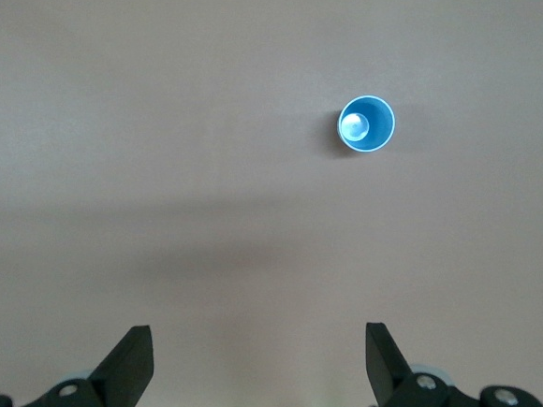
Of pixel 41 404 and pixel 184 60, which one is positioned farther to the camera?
pixel 184 60

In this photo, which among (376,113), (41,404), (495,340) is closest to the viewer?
(41,404)

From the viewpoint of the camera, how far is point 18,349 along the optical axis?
724mm

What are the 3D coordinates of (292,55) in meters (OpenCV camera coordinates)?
(0.035, -0.247, 0.600)

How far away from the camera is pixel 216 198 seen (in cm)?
64.8

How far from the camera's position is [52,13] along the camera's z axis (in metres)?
0.62

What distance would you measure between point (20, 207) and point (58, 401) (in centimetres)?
70.5

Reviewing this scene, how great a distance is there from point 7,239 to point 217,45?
528 millimetres

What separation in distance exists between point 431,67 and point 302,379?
609 millimetres

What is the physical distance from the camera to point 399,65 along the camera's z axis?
59.0 centimetres

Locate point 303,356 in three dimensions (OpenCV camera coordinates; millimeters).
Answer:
(61, 291, 687)

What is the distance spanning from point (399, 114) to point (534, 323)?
45.6 centimetres

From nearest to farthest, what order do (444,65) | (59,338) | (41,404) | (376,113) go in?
(41,404) < (376,113) < (444,65) < (59,338)

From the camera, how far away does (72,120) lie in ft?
2.11

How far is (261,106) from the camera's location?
2.023ft

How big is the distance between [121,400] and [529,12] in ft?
2.42

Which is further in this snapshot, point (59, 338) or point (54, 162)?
point (59, 338)

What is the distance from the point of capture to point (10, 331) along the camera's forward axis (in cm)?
71.9

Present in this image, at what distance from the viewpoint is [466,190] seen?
0.61 metres

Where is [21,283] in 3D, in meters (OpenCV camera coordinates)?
(-0.476, 0.151, 0.701)

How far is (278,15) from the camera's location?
590 mm

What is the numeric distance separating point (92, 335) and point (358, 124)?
24.94 inches

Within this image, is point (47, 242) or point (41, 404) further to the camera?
point (47, 242)
